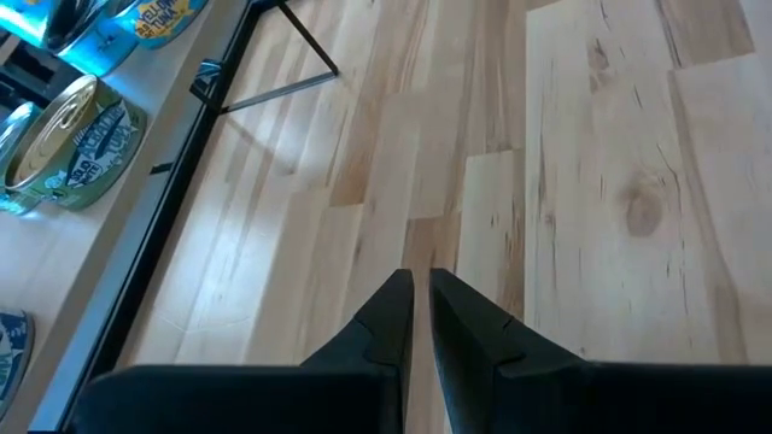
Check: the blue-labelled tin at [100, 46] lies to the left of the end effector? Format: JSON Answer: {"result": true}
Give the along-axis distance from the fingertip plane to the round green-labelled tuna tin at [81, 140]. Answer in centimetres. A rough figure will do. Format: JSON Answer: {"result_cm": 13}
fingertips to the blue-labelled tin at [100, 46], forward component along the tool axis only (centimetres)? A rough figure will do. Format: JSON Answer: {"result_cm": 27}
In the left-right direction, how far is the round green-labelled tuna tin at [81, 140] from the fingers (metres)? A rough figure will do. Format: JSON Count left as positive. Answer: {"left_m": 0.19}
